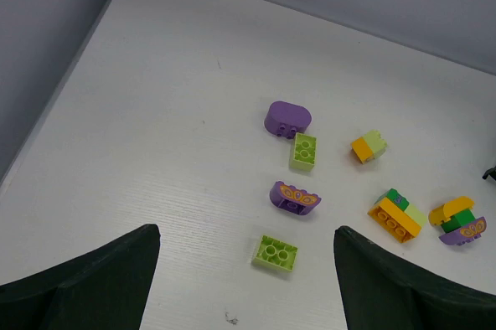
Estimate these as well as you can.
Q1. Farther from the gripper's fingertips: the dark green brick at pixel (463, 218) or the purple brick at pixel (286, 118)?
A1. The dark green brick

Q2. To place the purple brick at pixel (286, 118) at the lime-and-orange lego at pixel (404, 229), which direction across the image would it travel, left or right?
A2. Right

Q3. Would the gripper's fingertips stop short of the lime-and-orange lego at pixel (404, 229) on a forward move of 400 millimeters?
A3. Nope

